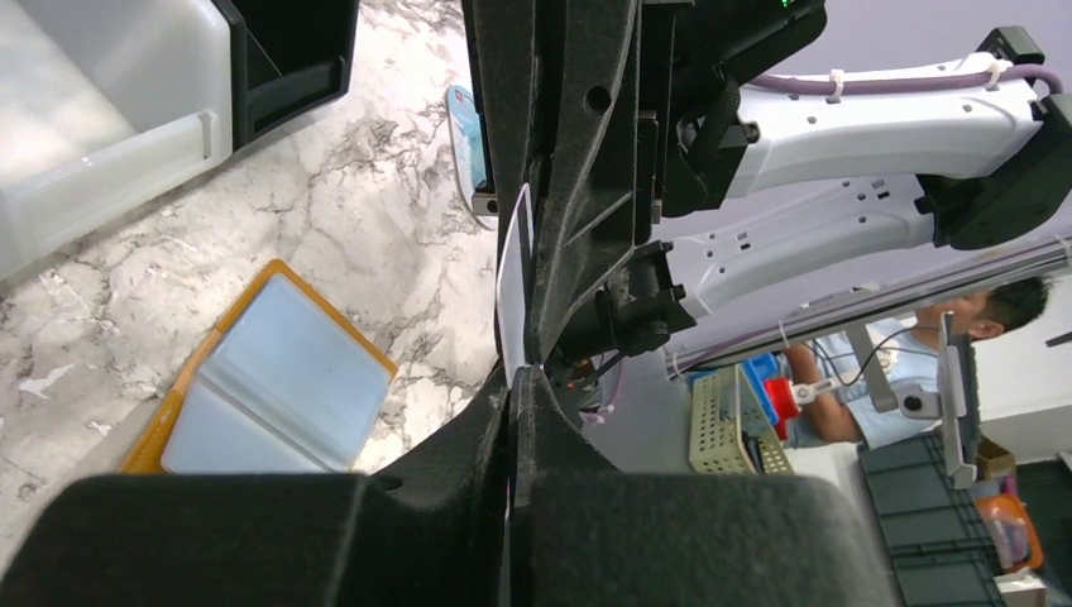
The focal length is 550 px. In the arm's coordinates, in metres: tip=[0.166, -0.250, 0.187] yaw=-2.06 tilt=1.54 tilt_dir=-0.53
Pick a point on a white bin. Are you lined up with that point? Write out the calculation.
White bin: pixel (95, 125)
Where the gripper would land, going straight down: (172, 500)
Gap right in the image ≈ -0.096 m
Gap up in the image ≈ 0.146 m
Image right, in the arm's axes = (cos(yaw), sin(yaw)) = (cos(-2.06), sin(-2.06)) = (-0.470, -0.883)
Image up, in the arm's axes = (-sin(yaw), cos(yaw)) = (0.883, -0.470)
Move = gap right * image right + gap up * image up = -0.096 * (-0.470, -0.883) + 0.146 * (0.883, -0.470) = (0.174, 0.016) m
New position = tip + move = (0.166, -0.250) + (0.174, 0.016) = (0.340, -0.234) m
Length of the move = sqrt(0.174^2 + 0.016^2) = 0.175 m
Lined up (within 0.02 m)? 0.175 >= 0.02, so no
